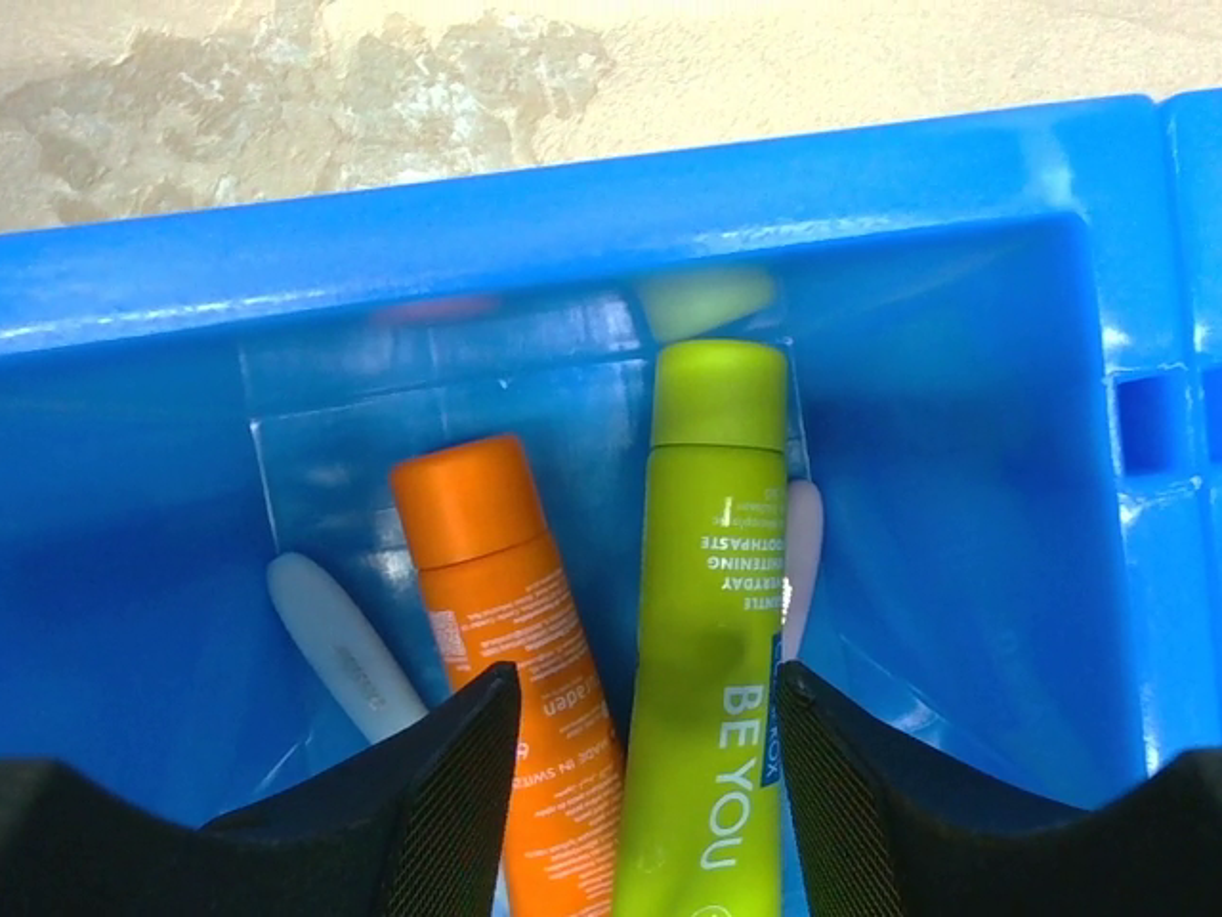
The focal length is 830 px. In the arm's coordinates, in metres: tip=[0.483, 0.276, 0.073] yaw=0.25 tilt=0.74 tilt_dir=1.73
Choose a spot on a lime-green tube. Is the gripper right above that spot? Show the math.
Lime-green tube: pixel (707, 554)
Going straight down, the gripper lands at: (639, 643)
Offset right in the picture ≈ 0.013 m
Offset up in the picture ≈ 0.018 m
Picture right, in the arm's axes = (cos(yaw), sin(yaw)) = (cos(0.25), sin(0.25)) = (0.969, 0.247)
Picture up, in the arm's axes = (-sin(yaw), cos(yaw)) = (-0.247, 0.969)
Move = offset right · picture right + offset up · picture up = 0.013 · (0.969, 0.247) + 0.018 · (-0.247, 0.969) = (0.008, 0.021) m
Goal = tip + move = (0.483, 0.276) + (0.008, 0.021) = (0.491, 0.297) m
Length of the move = √(0.008² + 0.021²) = 0.022 m
Lined up (within 0.02 m)? 0.022 ≥ 0.02, so no
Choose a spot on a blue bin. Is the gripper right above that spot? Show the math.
Blue bin: pixel (984, 230)
Going straight down, the gripper lands at: (639, 643)
Offset right in the picture ≈ 0.032 m
Offset up in the picture ≈ 0.062 m
Picture right, in the arm's axes = (cos(yaw), sin(yaw)) = (cos(0.25), sin(0.25)) = (0.969, 0.247)
Picture up, in the arm's axes = (-sin(yaw), cos(yaw)) = (-0.247, 0.969)
Move = offset right · picture right + offset up · picture up = 0.032 · (0.969, 0.247) + 0.062 · (-0.247, 0.969) = (0.016, 0.068) m
Goal = tip + move = (0.483, 0.276) + (0.016, 0.068) = (0.499, 0.344) m
Length of the move = √(0.016² + 0.068²) = 0.070 m
Lined up (within 0.02 m)? 0.070 ≥ 0.02, so no
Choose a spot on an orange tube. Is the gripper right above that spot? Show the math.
Orange tube: pixel (497, 574)
Going straight down, the gripper lands at: (639, 643)
Offset right in the picture ≈ -0.029 m
Offset up in the picture ≈ 0.015 m
Picture right, in the arm's axes = (cos(yaw), sin(yaw)) = (cos(0.25), sin(0.25)) = (0.969, 0.247)
Picture up, in the arm's axes = (-sin(yaw), cos(yaw)) = (-0.247, 0.969)
Move = offset right · picture right + offset up · picture up = -0.029 · (0.969, 0.247) + 0.015 · (-0.247, 0.969) = (-0.032, 0.007) m
Goal = tip + move = (0.483, 0.276) + (-0.032, 0.007) = (0.451, 0.283) m
Length of the move = √((-0.032)² + 0.007²) = 0.033 m
Lined up (within 0.02 m)? 0.033 ≥ 0.02, so no
